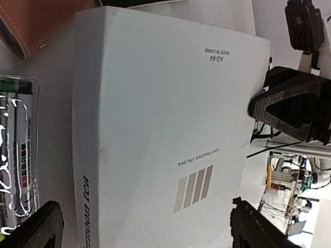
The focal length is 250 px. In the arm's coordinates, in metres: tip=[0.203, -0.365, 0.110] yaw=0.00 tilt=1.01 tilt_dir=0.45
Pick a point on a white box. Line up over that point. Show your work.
White box: pixel (163, 116)
Spot straight below the gripper: (87, 187)
Gap right in the picture: about 0.043 m
Gap up in the picture: about 0.034 m
Picture right, in the arm's axes = (cos(yaw), sin(yaw)) = (cos(0.00), sin(0.00)) = (1.000, 0.000)
Picture up, in the arm's axes = (-sin(yaw), cos(yaw)) = (0.000, 1.000)
Move = gap right * picture right + gap up * picture up = 0.043 * (1.000, 0.000) + 0.034 * (0.000, 1.000) = (0.043, 0.034) m
Goal = tip + move = (0.203, -0.365) + (0.043, 0.034) = (0.246, -0.331) m
Length of the move = sqrt(0.043^2 + 0.034^2) = 0.055 m
Lined up before the move (within 0.02 m)? 0.055 >= 0.02, so no
